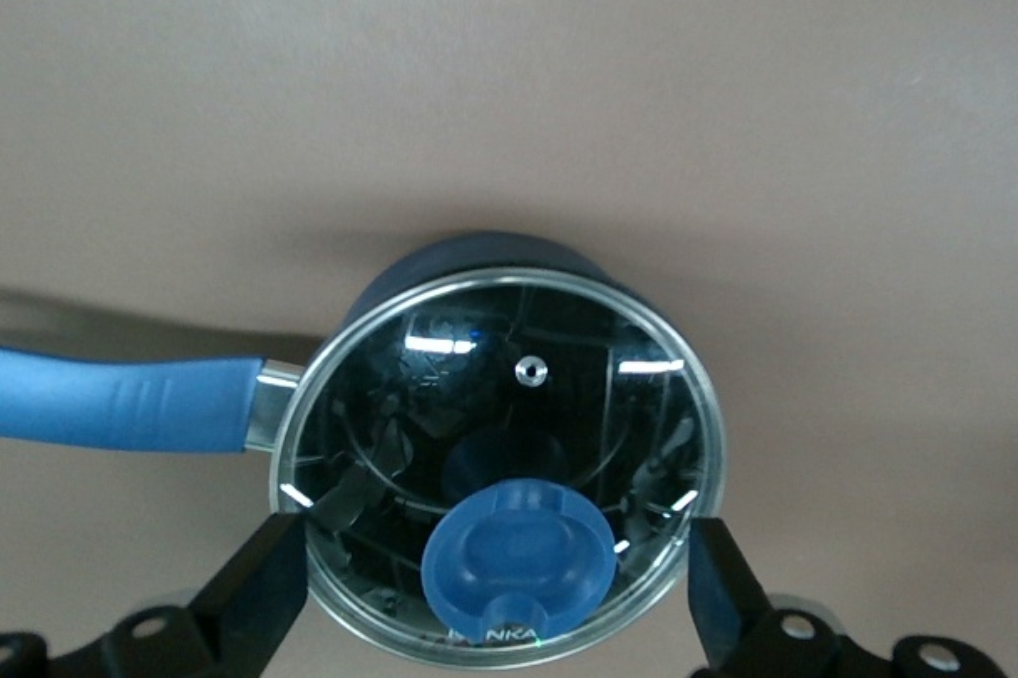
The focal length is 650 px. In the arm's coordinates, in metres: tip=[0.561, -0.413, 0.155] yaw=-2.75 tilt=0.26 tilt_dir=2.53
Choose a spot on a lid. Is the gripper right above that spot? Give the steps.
Lid: pixel (486, 377)
Spot straight below the gripper: (481, 390)
Gap right in the picture ≈ 0.002 m
Gap up in the picture ≈ 0.005 m
Picture right, in the arm's axes = (cos(yaw), sin(yaw)) = (cos(-2.75), sin(-2.75)) = (-0.924, -0.382)
Picture up, in the arm's axes = (-sin(yaw), cos(yaw)) = (0.382, -0.924)
Move = gap right · picture right + gap up · picture up = 0.002 · (-0.924, -0.382) + 0.005 · (0.382, -0.924) = (0.000, -0.005) m
Goal = tip + move = (0.561, -0.413) + (0.000, -0.005) = (0.561, -0.418) m
Distance to move = √(0.000² + (-0.005)²) = 0.005 m
Lined up (within 0.02 m)? 0.005 < 0.02, so yes
